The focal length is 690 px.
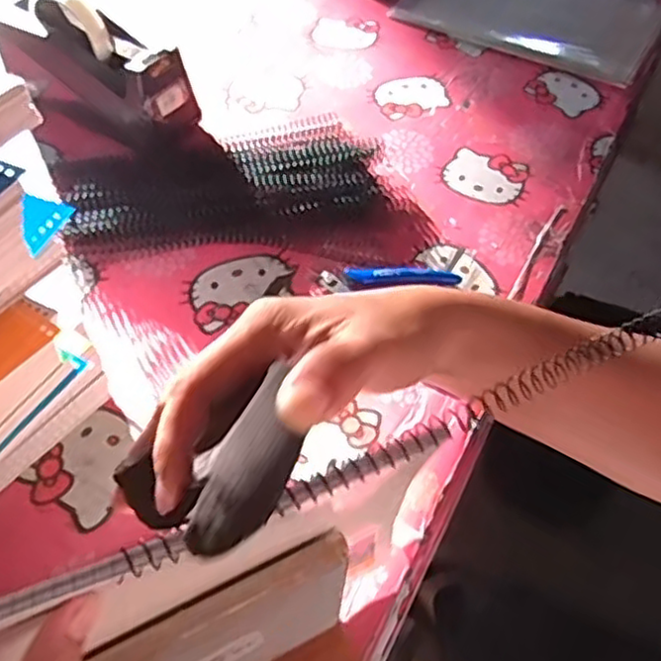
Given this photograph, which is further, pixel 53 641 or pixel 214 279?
pixel 214 279

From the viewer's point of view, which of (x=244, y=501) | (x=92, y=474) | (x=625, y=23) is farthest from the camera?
(x=625, y=23)

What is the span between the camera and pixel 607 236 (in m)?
1.748

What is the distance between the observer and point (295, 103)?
0.721 meters

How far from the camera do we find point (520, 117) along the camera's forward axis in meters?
0.716

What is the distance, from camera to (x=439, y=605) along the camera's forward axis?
1201 mm

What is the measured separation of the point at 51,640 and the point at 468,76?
693 mm

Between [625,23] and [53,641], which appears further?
[625,23]

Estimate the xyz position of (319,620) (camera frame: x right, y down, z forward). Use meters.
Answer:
(-0.005, 0.167, 0.424)

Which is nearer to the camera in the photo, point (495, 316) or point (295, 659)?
point (495, 316)

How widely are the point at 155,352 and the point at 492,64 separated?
508mm

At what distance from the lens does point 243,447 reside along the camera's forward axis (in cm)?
20.5

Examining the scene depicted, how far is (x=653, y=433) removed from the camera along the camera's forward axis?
13.05 inches

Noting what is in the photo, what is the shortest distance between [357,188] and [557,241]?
18.7cm

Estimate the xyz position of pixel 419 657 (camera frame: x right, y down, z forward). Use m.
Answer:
(0.144, 0.514, 1.157)

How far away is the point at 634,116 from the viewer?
1738mm

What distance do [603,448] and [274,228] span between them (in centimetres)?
34.8

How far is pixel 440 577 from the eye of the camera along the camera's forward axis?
1.199 m

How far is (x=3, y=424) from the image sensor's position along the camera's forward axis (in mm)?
432

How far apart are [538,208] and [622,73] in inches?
10.35

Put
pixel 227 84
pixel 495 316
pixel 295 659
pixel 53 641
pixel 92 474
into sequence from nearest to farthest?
pixel 53 641 → pixel 495 316 → pixel 295 659 → pixel 92 474 → pixel 227 84

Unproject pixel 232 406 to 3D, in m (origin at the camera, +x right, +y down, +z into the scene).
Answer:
(-0.038, 0.028, 0.278)

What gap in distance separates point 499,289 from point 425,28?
1.337 feet
